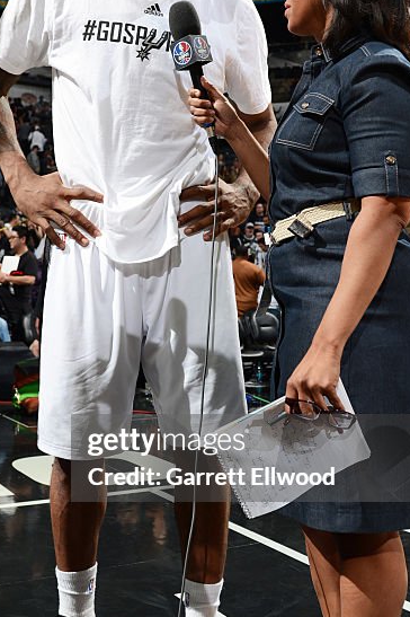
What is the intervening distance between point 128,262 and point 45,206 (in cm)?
24

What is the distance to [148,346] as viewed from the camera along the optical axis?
1939 mm

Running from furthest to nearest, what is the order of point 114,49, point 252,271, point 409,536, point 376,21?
point 252,271
point 409,536
point 114,49
point 376,21

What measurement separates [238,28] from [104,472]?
46.2 inches

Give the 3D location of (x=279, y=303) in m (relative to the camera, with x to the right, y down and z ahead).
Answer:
(0.16, -0.01, 1.78)

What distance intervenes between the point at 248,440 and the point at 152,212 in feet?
2.04

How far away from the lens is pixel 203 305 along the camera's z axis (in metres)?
1.92

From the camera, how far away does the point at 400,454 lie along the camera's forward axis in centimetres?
154

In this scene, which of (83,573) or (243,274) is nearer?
(83,573)

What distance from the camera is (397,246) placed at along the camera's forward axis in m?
1.55

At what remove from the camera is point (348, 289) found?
1444mm

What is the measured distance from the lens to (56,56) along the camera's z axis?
1.95 metres

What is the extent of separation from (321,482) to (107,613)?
3.95 ft

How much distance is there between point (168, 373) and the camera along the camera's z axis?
1926 mm

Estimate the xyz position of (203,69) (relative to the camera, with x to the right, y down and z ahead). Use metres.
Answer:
(0.00, -0.56, 1.87)

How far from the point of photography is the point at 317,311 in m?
1.57

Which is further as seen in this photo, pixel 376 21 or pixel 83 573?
pixel 83 573

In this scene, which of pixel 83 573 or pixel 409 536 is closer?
pixel 83 573

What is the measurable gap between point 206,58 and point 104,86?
310 mm

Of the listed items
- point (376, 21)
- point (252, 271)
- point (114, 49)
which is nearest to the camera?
point (376, 21)

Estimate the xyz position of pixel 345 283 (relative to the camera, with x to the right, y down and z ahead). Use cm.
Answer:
(25, -5, 145)

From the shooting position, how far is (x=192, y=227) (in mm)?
1905

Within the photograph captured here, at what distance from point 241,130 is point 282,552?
1856 millimetres
